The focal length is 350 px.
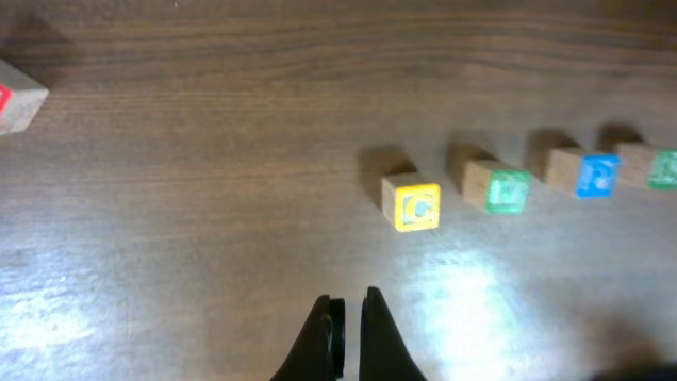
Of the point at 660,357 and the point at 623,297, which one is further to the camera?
the point at 660,357

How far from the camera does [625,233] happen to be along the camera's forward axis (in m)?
0.309

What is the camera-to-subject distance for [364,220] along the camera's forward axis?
256 millimetres

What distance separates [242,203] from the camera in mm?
236

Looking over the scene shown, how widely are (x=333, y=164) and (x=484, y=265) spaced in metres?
0.159

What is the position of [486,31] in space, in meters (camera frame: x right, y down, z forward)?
(0.100, -0.107, 0.231)

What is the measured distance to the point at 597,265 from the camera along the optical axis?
31.5cm

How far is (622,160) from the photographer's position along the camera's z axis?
0.281m

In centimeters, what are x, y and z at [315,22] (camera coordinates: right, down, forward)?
(-1.4, -10.2, 21.0)

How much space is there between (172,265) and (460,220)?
216 millimetres

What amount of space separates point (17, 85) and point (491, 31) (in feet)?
0.910

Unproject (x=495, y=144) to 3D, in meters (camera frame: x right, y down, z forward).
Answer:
(0.117, -0.034, 0.257)

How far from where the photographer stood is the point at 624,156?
0.280 metres

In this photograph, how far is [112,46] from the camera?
194 mm

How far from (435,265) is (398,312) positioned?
51 mm

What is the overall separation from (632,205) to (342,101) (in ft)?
0.910

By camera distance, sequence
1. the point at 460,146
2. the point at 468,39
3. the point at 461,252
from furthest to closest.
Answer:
1. the point at 461,252
2. the point at 460,146
3. the point at 468,39

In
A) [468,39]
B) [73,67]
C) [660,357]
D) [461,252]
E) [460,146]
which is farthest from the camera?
[660,357]

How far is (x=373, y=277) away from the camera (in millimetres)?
273

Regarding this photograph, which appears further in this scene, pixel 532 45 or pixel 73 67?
pixel 532 45

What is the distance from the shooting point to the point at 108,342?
0.815ft

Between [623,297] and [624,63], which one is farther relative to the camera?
[623,297]

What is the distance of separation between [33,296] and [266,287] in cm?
15.2
